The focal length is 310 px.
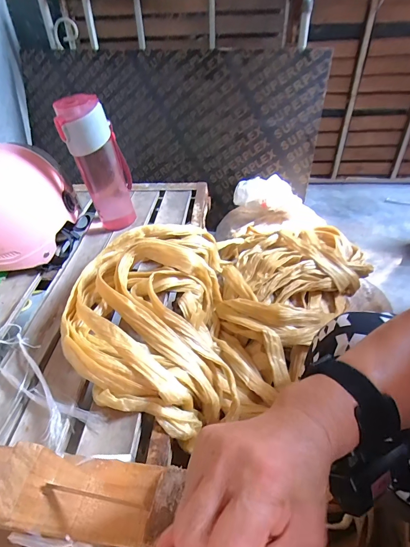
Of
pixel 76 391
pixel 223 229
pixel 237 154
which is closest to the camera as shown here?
pixel 76 391

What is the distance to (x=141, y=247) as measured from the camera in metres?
0.471

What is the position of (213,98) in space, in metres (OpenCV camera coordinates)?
(0.030, -0.628, 1.135)

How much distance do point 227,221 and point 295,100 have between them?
0.502m

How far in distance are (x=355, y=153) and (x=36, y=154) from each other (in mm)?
1690

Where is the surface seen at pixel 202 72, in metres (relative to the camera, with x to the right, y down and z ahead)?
(-0.009, -0.721, 1.135)

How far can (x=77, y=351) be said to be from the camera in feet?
1.157

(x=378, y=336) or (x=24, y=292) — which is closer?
(x=378, y=336)

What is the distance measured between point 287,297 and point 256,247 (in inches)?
6.05

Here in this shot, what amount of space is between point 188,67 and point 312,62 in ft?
1.447

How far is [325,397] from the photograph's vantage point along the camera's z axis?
0.763 ft

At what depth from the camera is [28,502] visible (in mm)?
198

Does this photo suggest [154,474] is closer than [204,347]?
Yes

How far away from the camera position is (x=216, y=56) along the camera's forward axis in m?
1.089

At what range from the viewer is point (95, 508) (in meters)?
0.265

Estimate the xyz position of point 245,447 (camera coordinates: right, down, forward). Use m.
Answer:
(0.023, 0.098, 0.177)

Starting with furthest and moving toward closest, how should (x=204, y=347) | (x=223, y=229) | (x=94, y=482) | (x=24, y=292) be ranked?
(x=223, y=229), (x=24, y=292), (x=204, y=347), (x=94, y=482)

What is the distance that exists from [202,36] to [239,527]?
157.8cm

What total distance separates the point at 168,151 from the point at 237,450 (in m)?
1.235

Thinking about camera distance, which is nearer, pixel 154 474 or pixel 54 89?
pixel 154 474

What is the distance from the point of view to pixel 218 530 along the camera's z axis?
0.499 ft

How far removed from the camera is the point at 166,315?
41.0cm

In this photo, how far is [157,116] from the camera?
1220mm
